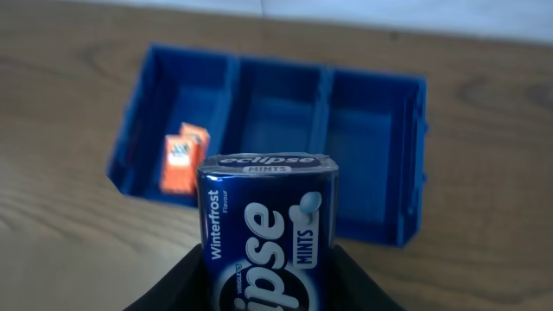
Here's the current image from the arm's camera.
At what distance from the camera does point (73, 238) appear? In cm, please. 33.6 cm.
How far back from the lens is point (469, 281)? In cm, please. 30.5 cm.
Depth check: which is nearer the camera, point (519, 78) or point (331, 234)? Point (331, 234).
Estimate the real-world distance between point (469, 281) and point (73, 238). In cm, please. 45.5 cm.
distance from camera to point (98, 89)? In cm, please. 39.4 cm.
